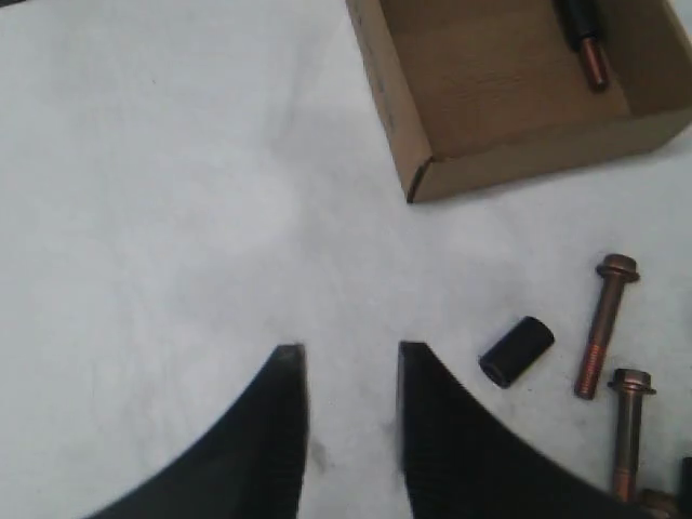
Q1. How wide is the lone sleeve @ (517, 353) from the gripper's point of view?
(A) 3.4cm
(B) 6.5cm
(C) 1.8cm
(D) 12.4cm
A1. C

Q2. Quick question, how long is the lone sleeve @ (517, 353)?
(A) 1.8cm
(B) 3.7cm
A2. B

